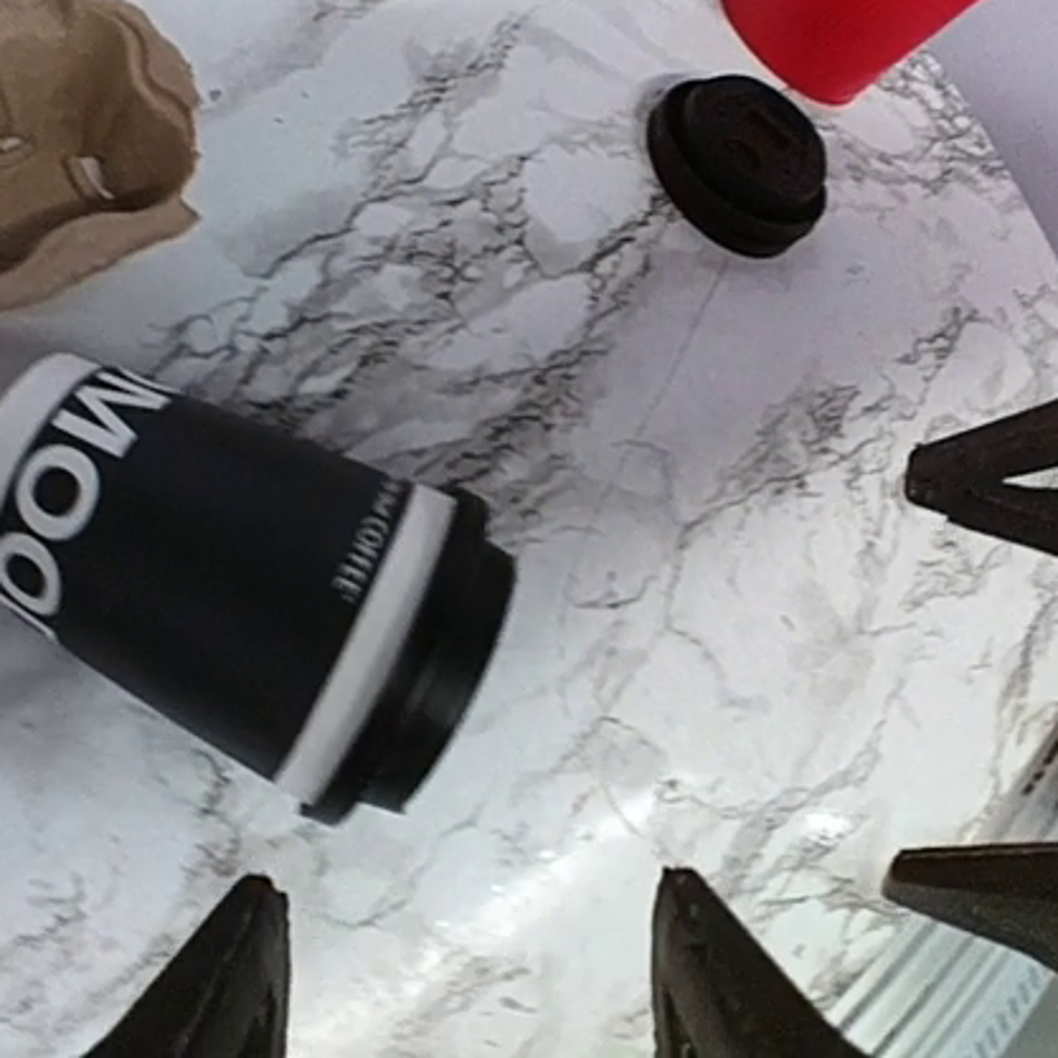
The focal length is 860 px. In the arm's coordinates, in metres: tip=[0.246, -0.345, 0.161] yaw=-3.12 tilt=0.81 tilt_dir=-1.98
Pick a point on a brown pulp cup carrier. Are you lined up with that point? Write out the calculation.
Brown pulp cup carrier: pixel (19, 117)
Spot straight below the gripper: (259, 798)
Gap right in the picture ≈ -0.096 m
Gap up in the picture ≈ 0.204 m
Picture right, in the arm's axes = (cos(yaw), sin(yaw)) = (cos(-3.12), sin(-3.12)) = (-1.000, -0.022)
Picture up, in the arm's axes = (-sin(yaw), cos(yaw)) = (0.022, -1.000)
Move = gap right × picture right + gap up × picture up = -0.096 × (-1.000, -0.022) + 0.204 × (0.022, -1.000) = (0.100, -0.202) m
New position = tip + move = (0.246, -0.345) + (0.100, -0.202) = (0.346, -0.547) m
Length of the move = √(0.100² + (-0.202)²) = 0.225 m
Lined up (within 0.02 m)? 0.225 ≥ 0.02, so no
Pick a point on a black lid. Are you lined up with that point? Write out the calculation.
Black lid: pixel (739, 158)
Spot straight below the gripper: (259, 798)
Gap right in the picture ≈ 0.182 m
Gap up in the picture ≈ 0.244 m
Picture right, in the arm's axes = (cos(yaw), sin(yaw)) = (cos(-3.12), sin(-3.12)) = (-1.000, -0.022)
Picture up, in the arm's axes = (-sin(yaw), cos(yaw)) = (0.022, -1.000)
Move = gap right × picture right + gap up × picture up = 0.182 × (-1.000, -0.022) + 0.244 × (0.022, -1.000) = (-0.177, -0.248) m
New position = tip + move = (0.246, -0.345) + (-0.177, -0.248) = (0.069, -0.593) m
Length of the move = √((-0.177)² + (-0.248)²) = 0.305 m
Lined up (within 0.02 m)? 0.305 ≥ 0.02, so no
